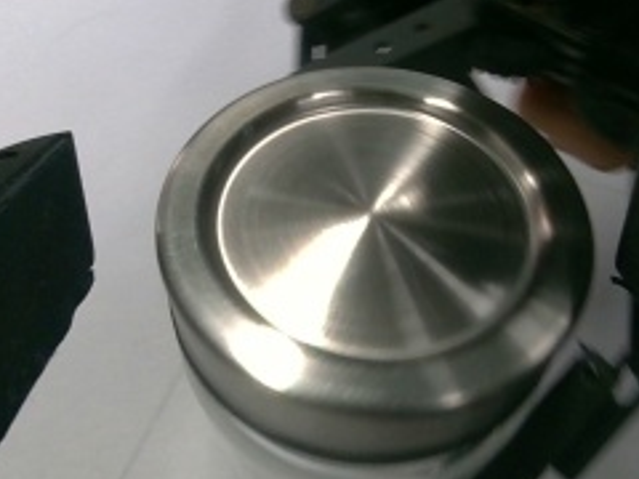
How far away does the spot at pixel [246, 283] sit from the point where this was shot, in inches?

Roughly 3.6 inches from the viewpoint.

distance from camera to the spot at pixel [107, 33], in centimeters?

Around 32.8 centimeters.

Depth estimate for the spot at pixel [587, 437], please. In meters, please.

0.110 meters from the camera.

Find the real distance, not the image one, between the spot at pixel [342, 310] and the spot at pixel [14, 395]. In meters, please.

Roughly 0.046 meters.

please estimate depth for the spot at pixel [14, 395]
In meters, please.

Around 0.073 meters.

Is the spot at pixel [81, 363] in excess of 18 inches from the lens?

Nope.

